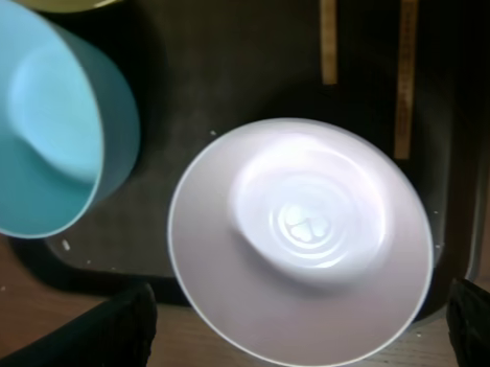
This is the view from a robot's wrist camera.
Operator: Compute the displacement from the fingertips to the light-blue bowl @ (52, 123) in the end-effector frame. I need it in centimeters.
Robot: left 15.3 cm / up 1.9 cm / forward 13.6 cm
